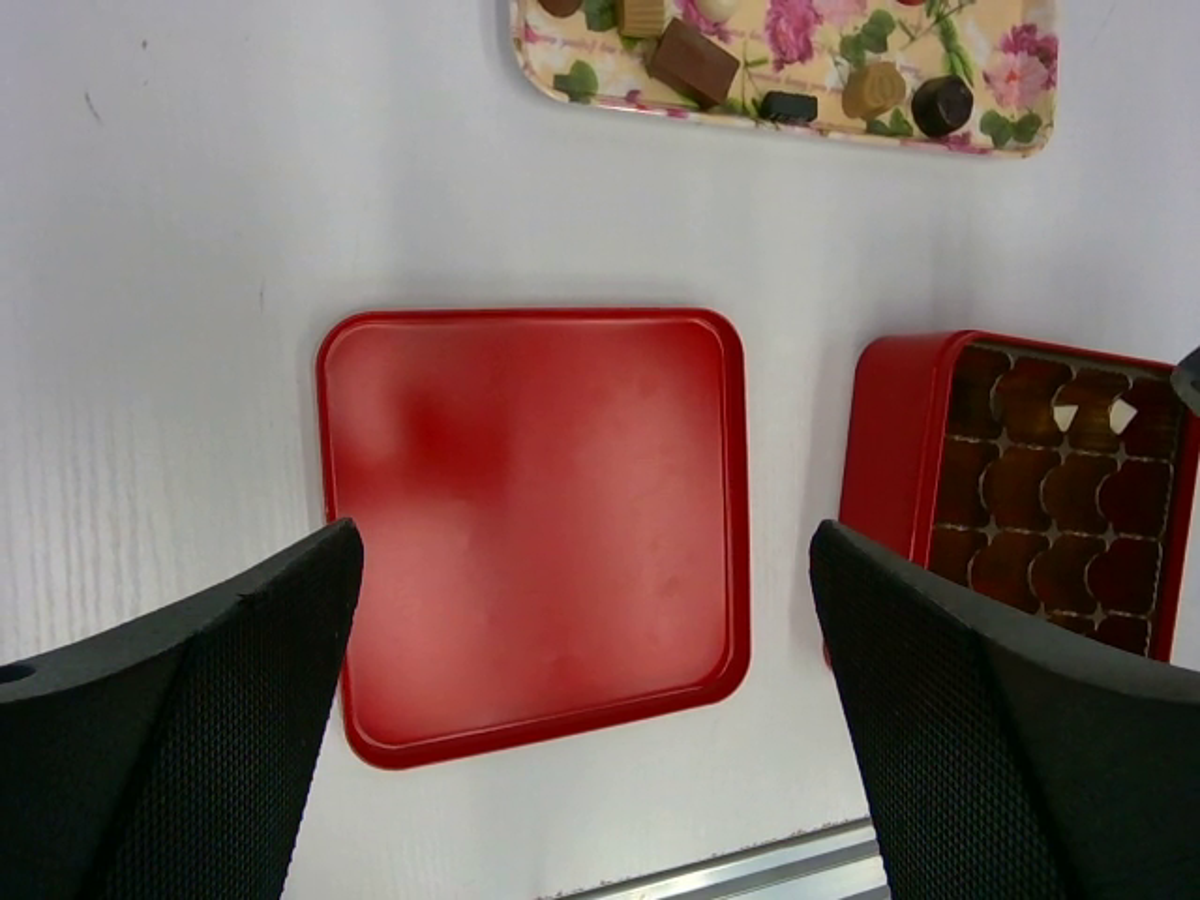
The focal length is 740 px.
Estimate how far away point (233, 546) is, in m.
0.280
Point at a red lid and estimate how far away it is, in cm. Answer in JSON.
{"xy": [535, 467], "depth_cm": 31.8}
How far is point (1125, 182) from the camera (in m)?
0.432
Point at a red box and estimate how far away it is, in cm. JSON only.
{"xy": [1043, 516], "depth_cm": 36.8}
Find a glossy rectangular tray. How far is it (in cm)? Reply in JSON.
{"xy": [794, 45], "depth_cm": 34.2}
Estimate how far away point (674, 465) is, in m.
0.342
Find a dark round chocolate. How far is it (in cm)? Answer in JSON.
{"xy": [944, 102], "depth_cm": 36.1}
